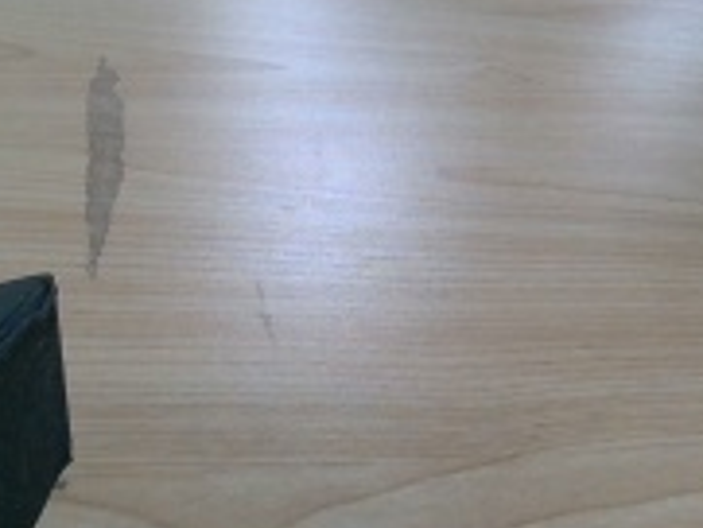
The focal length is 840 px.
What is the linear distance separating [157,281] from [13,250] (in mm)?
31

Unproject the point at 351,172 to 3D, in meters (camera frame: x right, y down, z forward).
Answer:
(0.000, -0.023, 0.219)

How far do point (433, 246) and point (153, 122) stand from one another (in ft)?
0.262

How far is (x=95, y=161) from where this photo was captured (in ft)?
0.658

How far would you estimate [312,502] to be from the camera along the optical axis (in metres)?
0.140

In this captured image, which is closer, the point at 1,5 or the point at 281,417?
the point at 281,417

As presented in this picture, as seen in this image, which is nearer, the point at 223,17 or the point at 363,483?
the point at 363,483

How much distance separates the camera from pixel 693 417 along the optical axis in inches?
6.85

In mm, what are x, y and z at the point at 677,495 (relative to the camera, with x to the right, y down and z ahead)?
(60, 43, 157)

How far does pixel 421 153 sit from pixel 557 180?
1.50 inches

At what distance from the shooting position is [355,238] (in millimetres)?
197

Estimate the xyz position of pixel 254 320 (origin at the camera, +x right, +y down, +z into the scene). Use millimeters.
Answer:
(-20, 12, 170)

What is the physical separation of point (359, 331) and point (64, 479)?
0.218ft

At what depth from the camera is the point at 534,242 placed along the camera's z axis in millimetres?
210

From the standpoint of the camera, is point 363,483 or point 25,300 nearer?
point 25,300

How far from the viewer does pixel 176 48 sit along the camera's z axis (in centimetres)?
25.1

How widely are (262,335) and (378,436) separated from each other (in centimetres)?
3.2

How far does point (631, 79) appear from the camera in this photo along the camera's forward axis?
11.62 inches

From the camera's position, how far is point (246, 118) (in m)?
0.228

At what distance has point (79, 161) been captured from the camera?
0.654ft

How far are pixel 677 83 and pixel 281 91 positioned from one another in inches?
5.73

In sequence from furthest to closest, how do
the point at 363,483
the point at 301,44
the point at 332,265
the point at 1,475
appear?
the point at 301,44 → the point at 332,265 → the point at 363,483 → the point at 1,475

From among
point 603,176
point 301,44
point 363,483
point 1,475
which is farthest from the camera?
point 301,44
